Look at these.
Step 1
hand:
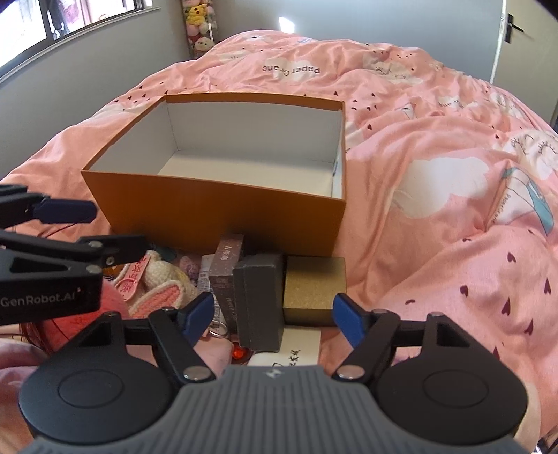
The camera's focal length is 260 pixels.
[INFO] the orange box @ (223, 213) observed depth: 25 centimetres.
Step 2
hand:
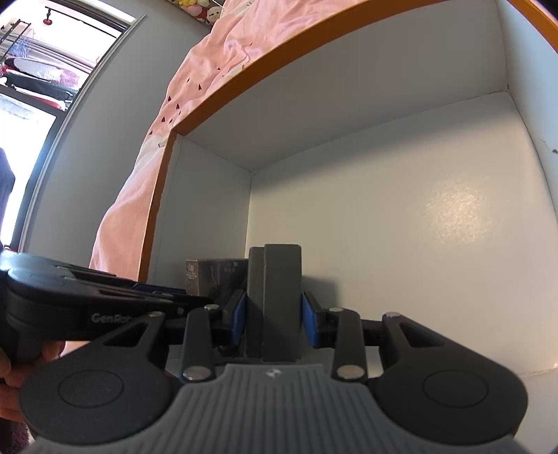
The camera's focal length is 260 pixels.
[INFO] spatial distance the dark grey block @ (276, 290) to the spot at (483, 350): 15 centimetres.
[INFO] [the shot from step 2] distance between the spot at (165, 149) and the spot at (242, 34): 43 centimetres.
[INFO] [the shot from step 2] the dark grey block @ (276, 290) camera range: 14 centimetres.
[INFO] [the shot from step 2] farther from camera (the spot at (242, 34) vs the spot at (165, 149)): The spot at (242, 34).
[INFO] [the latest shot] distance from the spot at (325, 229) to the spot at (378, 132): 10 centimetres.
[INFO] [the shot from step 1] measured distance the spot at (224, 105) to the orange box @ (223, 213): 23 centimetres.
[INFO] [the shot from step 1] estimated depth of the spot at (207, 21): 165 centimetres.
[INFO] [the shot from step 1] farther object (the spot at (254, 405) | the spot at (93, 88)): The spot at (93, 88).
